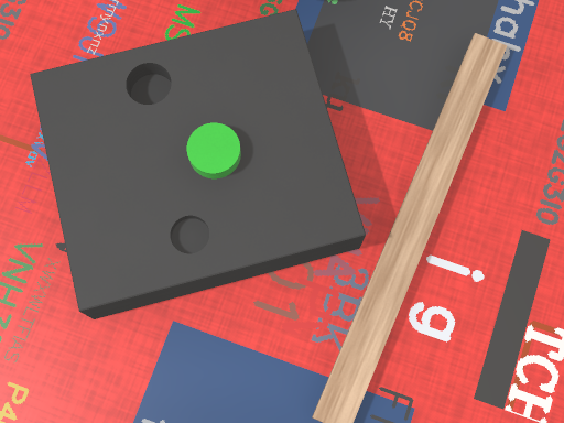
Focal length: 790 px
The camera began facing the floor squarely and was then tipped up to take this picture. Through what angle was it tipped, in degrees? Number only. 15
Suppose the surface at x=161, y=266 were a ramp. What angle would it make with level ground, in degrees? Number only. 0
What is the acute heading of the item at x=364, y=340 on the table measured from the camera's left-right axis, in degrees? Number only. 66
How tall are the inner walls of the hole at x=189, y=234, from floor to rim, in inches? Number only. 0.2
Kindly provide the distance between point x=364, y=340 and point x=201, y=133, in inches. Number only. 4.2
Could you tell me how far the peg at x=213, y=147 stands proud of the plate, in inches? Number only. 0.3
